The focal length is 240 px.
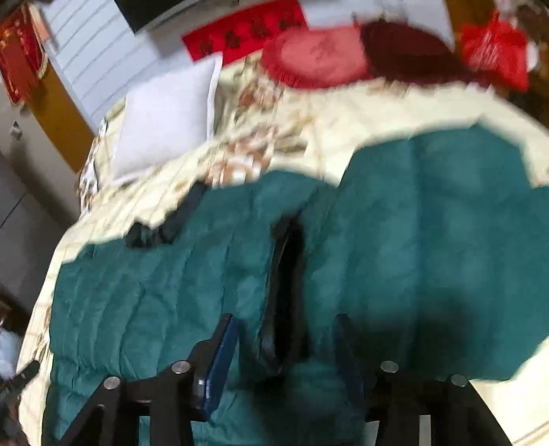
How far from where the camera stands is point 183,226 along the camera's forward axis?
11.91 inches

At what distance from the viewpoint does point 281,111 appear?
25.07 inches

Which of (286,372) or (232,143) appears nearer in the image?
(286,372)

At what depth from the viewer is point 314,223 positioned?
18.4 cm

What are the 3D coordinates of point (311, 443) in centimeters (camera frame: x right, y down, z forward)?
(2.1, 12.1, 9.3)

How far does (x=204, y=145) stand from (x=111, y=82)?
0.782 m

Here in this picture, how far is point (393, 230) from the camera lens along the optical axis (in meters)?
0.129

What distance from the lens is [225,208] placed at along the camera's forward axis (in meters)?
0.287

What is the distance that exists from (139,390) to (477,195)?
0.188 metres

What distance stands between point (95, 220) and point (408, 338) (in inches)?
32.10

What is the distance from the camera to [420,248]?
117 mm

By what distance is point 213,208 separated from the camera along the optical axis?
298 mm

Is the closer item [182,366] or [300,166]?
[182,366]

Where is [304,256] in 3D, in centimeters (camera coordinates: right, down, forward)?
(2.0, 2.3, 16.7)

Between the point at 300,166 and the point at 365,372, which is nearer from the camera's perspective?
the point at 365,372

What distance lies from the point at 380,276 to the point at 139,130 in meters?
0.815

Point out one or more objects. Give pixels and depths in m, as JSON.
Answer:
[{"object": "broad teal panel", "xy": [455, 235], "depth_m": 0.106}]

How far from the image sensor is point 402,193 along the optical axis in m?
0.136
